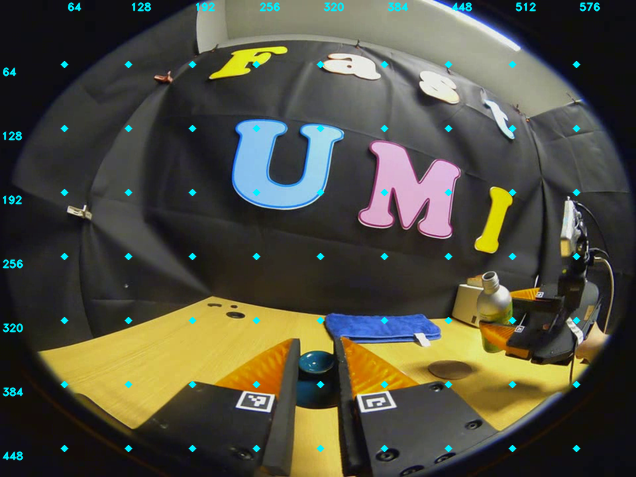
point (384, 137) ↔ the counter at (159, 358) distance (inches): 34
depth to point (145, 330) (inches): 11
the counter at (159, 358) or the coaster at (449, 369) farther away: coaster
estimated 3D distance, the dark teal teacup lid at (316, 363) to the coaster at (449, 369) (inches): 14
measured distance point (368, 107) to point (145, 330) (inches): 38
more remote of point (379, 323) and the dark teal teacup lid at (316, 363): point (379, 323)
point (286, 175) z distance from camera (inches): 23
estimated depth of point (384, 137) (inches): 24
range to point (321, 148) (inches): 23
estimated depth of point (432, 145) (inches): 25
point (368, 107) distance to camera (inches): 24
